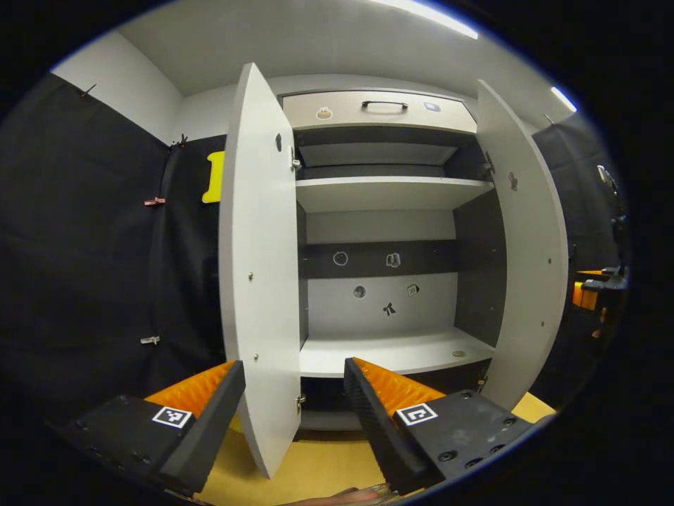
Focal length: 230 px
shallower of the grey cabinet located at (384, 351) and the surface at (290, 349): the surface at (290, 349)
viewer distance to the surface at (265, 141): 0.260 m
3D distance between the surface at (271, 263) and the grey cabinet located at (384, 351): 0.454 m
which farther the surface at (271, 263) or the surface at (385, 289): the surface at (385, 289)
